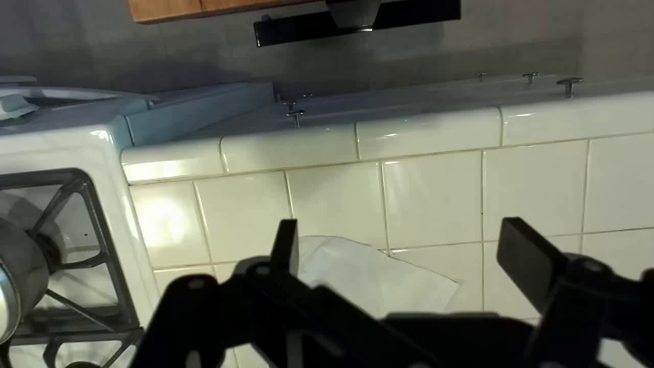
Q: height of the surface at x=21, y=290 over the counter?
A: Its height is 72 mm.
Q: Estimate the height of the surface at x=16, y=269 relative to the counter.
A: It's 68 mm up.
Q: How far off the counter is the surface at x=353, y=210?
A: It's 0 mm up.
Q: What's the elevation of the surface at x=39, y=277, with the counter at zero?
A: Its height is 45 mm.
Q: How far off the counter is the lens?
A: It's 411 mm up.
